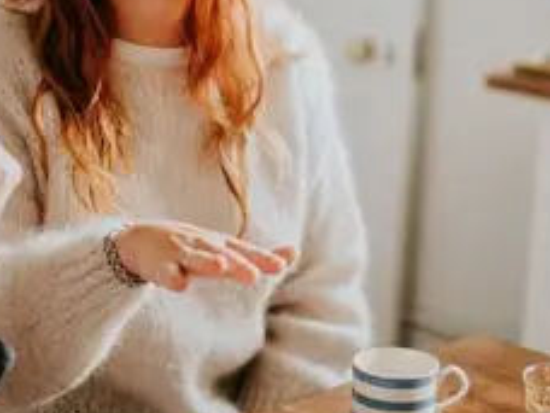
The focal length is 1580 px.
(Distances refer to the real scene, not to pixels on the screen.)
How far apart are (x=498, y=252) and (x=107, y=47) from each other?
1.60 meters

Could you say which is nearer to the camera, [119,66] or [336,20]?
[119,66]

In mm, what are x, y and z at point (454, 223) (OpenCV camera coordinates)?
(397, 37, 3470)

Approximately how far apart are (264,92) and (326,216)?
193mm

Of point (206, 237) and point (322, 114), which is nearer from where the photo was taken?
point (206, 237)

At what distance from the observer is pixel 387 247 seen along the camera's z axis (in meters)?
3.48

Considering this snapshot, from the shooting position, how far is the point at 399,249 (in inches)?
137

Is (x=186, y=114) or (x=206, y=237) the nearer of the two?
(x=206, y=237)

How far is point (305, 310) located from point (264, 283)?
11cm

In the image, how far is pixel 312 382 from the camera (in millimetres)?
2020

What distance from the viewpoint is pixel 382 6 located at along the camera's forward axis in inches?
133

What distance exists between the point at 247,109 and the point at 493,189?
4.83 feet

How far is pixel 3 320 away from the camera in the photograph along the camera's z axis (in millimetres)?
1771

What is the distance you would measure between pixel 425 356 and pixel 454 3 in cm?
180

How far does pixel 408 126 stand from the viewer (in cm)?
340

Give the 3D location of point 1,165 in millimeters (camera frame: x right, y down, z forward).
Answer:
(-221, -34, 1287)

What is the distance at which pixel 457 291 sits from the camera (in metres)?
3.49

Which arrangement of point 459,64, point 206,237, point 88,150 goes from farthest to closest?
point 459,64 > point 88,150 > point 206,237

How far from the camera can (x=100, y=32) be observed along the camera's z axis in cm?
200

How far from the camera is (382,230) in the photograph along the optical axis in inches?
137

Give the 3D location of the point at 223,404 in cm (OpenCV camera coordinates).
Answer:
(-6, 25, 199)

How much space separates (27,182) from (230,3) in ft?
1.15

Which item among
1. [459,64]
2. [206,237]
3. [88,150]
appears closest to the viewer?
[206,237]
